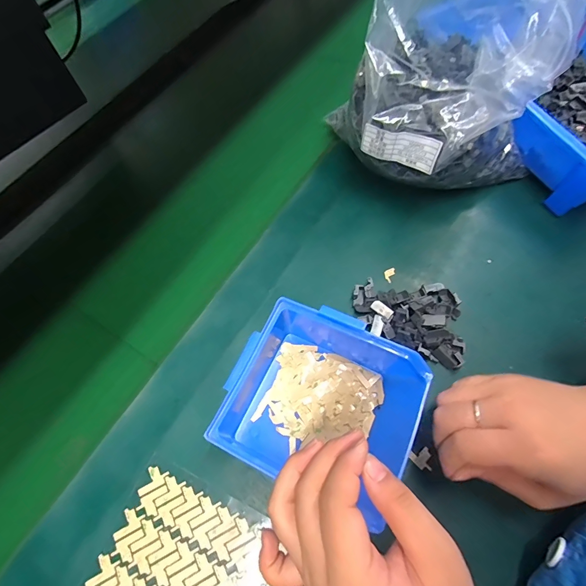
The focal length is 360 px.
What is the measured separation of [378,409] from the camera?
30.5 cm

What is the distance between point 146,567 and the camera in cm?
27.0

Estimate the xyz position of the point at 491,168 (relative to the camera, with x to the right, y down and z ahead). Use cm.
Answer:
(21.2, -13.2, 38.1)

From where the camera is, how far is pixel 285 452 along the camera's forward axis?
294mm

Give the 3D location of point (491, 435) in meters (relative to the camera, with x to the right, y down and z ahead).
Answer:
(0.120, 0.086, 0.215)

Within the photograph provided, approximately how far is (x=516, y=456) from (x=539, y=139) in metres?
0.34

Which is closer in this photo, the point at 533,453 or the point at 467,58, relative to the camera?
the point at 533,453

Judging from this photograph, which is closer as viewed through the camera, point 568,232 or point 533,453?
point 533,453

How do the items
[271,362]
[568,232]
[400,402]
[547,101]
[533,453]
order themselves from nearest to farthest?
[533,453] < [400,402] < [271,362] < [568,232] < [547,101]

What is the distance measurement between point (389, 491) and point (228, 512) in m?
0.16

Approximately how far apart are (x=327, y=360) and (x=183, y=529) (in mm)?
176

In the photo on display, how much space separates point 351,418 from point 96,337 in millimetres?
265

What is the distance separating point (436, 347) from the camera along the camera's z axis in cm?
32.4

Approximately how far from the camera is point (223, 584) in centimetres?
26.2

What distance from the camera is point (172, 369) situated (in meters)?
0.32

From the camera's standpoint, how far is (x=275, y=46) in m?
1.14

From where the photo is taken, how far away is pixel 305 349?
0.33 metres

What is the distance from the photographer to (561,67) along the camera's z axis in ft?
0.99

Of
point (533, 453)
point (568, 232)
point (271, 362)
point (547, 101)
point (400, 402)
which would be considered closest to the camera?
point (533, 453)

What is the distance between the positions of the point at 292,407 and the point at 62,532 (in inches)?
7.94

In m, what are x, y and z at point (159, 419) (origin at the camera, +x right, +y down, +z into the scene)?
(-0.114, 0.108, 0.306)

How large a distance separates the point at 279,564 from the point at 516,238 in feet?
1.23
